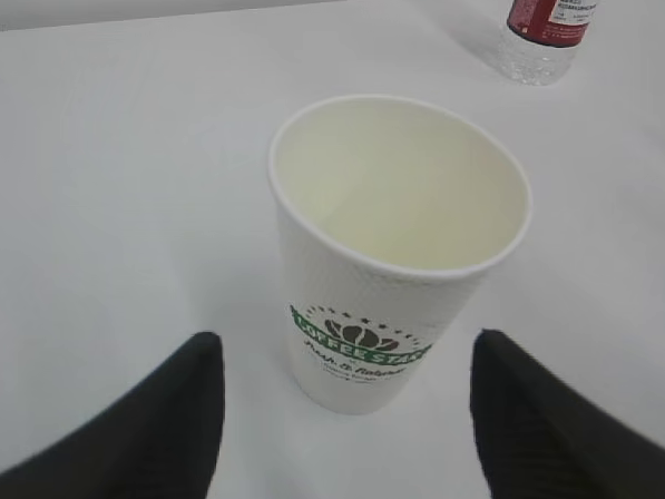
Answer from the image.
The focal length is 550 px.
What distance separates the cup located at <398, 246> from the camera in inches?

around 9.3 in

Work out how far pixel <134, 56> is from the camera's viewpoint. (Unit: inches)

around 15.6 in

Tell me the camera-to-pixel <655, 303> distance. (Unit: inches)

around 11.9 in

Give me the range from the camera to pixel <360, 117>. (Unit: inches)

around 7.7 in

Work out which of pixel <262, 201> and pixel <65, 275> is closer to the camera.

pixel <65, 275>

